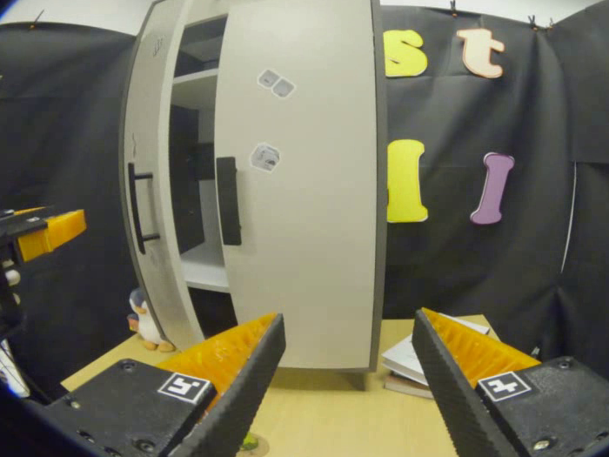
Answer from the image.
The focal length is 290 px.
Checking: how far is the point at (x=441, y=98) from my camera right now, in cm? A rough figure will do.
About 78 centimeters.
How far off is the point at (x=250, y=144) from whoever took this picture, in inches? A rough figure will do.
The depth is 15 inches.
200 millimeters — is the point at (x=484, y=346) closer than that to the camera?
Yes
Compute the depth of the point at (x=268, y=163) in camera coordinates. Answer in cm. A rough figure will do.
I'd say 40 centimeters.
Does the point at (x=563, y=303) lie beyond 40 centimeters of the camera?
Yes
